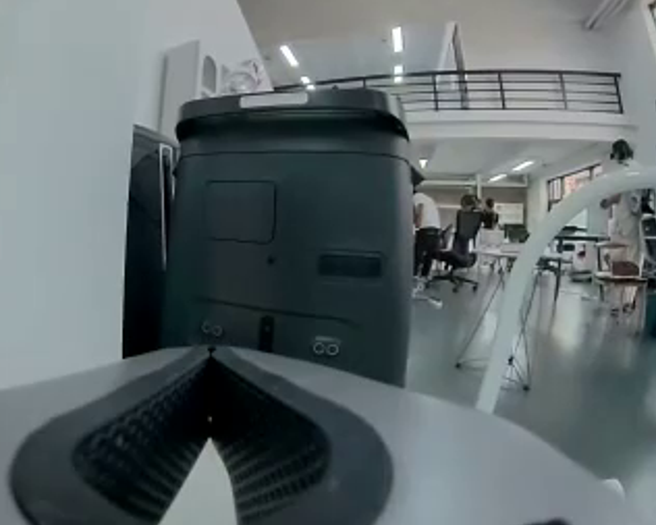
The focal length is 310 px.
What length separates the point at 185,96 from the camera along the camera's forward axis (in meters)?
1.55

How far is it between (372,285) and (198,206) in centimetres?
38.4

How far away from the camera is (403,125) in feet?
1.92

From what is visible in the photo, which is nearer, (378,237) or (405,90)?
(378,237)

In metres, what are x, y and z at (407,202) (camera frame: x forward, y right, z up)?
(0.649, 0.163, 0.116)

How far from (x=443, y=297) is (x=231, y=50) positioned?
3.50 m

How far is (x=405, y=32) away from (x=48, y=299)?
6199mm

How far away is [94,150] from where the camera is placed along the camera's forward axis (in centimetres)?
35.9

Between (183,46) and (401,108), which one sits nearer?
(401,108)

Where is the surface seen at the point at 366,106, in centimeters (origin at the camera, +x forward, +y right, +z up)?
(53.8, 8.2, 27.3)

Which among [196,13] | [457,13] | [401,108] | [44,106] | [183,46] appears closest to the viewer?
[44,106]

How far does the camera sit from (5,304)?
0.26 metres

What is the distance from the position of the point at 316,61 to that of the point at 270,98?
5986mm

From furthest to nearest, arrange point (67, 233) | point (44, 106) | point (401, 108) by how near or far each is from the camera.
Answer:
point (401, 108), point (67, 233), point (44, 106)

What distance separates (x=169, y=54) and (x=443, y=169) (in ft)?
18.28

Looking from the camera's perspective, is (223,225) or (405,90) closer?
(223,225)

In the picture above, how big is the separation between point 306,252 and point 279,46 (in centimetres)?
615.5

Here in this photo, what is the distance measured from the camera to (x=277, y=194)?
0.59 meters

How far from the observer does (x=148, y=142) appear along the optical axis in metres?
0.81

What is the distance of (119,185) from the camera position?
425 millimetres

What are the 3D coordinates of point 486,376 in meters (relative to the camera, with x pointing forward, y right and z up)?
(1.889, 0.946, -0.671)

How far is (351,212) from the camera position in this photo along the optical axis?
1.974 feet

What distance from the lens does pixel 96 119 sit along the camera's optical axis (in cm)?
35.0
